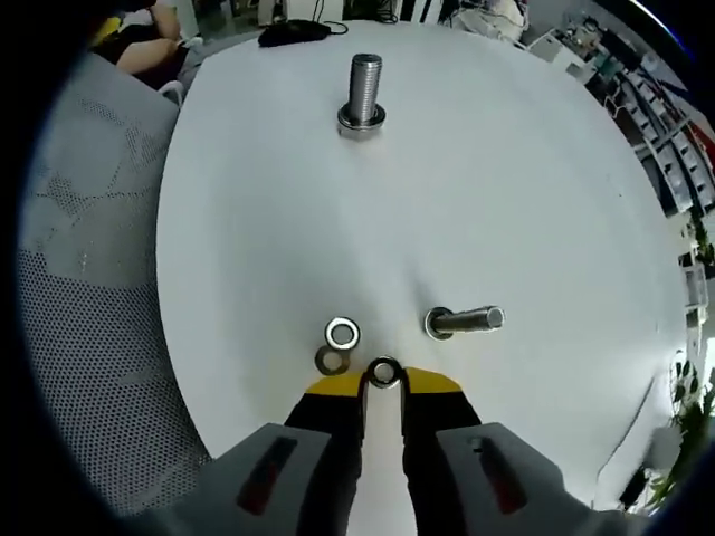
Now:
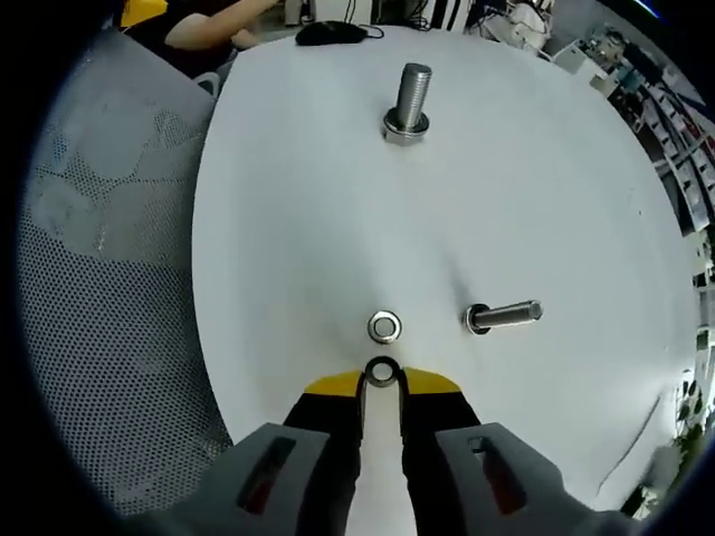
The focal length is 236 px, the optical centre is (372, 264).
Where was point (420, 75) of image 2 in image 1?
[370, 65]
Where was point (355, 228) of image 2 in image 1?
[308, 231]
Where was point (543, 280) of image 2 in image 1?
[515, 276]
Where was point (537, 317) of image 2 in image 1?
[498, 325]
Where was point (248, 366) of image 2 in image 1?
[212, 377]
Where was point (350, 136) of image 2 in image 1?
[305, 135]
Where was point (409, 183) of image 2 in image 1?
[365, 180]
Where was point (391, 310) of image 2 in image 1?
[348, 317]
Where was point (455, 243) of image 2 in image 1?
[414, 242]
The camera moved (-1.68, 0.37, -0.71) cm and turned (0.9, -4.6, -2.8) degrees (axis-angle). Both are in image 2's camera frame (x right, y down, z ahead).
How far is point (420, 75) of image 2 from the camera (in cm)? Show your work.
Same point in image 1: (370, 65)
Lens distortion: too large to triangulate
Estimated depth ≈ 11.5 cm
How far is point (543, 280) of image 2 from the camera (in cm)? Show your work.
Same point in image 1: (515, 276)
Lens distortion: too large to triangulate
Estimated depth ≈ 15.0 cm
